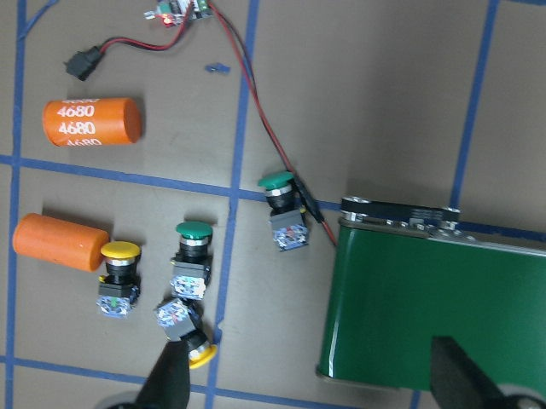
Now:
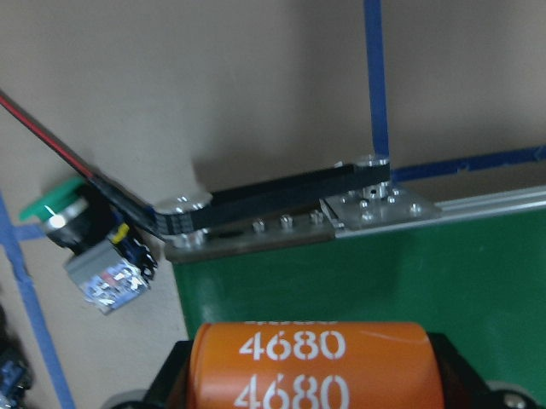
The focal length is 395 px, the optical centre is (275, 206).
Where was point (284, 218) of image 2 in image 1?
[403, 222]
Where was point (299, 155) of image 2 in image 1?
[406, 197]
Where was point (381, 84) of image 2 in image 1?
[462, 171]
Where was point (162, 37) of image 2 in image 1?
[356, 116]
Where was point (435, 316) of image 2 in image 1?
[467, 298]
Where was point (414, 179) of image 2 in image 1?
[467, 229]
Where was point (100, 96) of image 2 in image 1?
[313, 136]
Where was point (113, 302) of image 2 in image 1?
[286, 246]
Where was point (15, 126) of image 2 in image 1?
[265, 138]
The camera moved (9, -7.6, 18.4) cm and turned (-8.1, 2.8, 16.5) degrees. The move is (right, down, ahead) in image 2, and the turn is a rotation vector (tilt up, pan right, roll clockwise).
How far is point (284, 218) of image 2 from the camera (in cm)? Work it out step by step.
In image 1: (403, 222)
Lens distortion: small
Without the rotation = (403, 222) rotated by (8.1, -2.8, -16.5) degrees = (375, 133)
Shift in x = 375 - 284 = 91 px
Pixels from centre = 375 - 275 = 100 px
Depth = (focal length * move right - pixels from centre * move ahead) / shift = (395 * 9 - 100 * 18.4) / 91 = (3555 - 1840) / 91 = 1715 / 91 = 18.8 cm
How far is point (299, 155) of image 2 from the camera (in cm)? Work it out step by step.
In image 1: (406, 197)
Lens distortion: small
Without the rotation = (406, 197) rotated by (8.1, -2.8, -16.5) degrees = (372, 107)
Shift in x = 372 - 299 = 73 px
Pixels from centre = 372 - 275 = 97 px
Depth = (focal length * move right - pixels from centre * move ahead) / shift = (395 * 9 - 97 * 18.4) / 73 = (3555 - 1784.8) / 73 = 1770.2 / 73 = 24.2 cm
